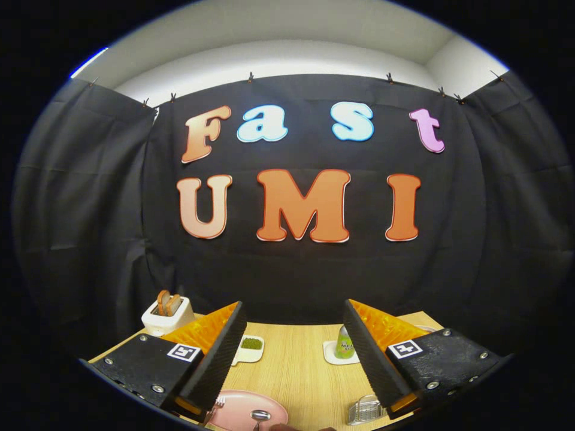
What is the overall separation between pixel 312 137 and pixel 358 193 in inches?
12.53

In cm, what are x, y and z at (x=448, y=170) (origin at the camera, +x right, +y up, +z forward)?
(74.5, 25.4, 66.0)

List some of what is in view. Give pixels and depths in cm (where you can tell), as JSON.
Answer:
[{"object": "bench", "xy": [295, 366], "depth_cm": 41.0}, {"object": "pink plate", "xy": [241, 412]}, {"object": "wire cutlery holder", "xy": [365, 409]}]

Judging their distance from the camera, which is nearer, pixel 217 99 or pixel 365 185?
pixel 365 185

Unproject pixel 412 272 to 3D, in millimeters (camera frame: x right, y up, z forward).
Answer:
(541, -275, 689)

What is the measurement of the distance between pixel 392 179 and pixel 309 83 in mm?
663

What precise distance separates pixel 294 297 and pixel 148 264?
79.2cm

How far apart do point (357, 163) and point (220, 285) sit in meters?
0.846

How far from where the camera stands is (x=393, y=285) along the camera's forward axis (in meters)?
0.701

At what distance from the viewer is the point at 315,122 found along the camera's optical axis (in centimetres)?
74.3

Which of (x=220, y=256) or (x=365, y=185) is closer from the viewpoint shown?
(x=365, y=185)

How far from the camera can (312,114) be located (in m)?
0.747

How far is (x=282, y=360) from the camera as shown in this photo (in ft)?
1.452

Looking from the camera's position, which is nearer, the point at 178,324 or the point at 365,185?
the point at 178,324

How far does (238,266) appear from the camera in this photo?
795 millimetres

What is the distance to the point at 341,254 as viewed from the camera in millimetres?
729

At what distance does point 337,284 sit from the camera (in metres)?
0.732

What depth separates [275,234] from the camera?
0.761 metres
